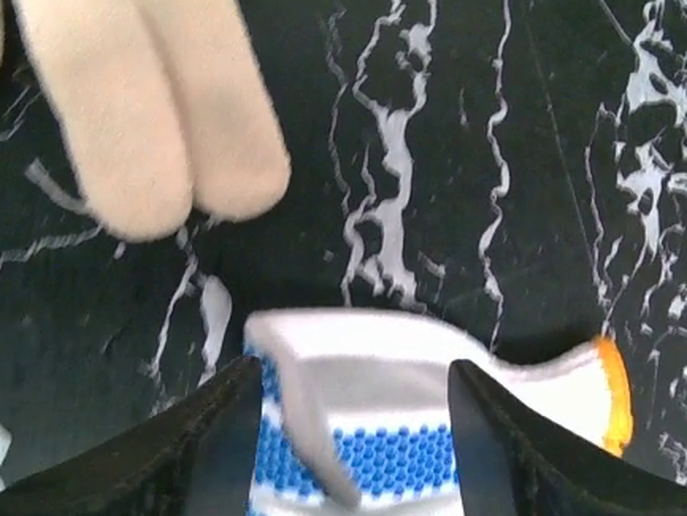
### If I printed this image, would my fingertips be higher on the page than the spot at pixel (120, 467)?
Yes.

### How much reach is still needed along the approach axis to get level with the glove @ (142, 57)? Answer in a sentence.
That'd be 70 mm.

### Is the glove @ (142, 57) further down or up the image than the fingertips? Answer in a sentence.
In the image, the glove @ (142, 57) appears further up.

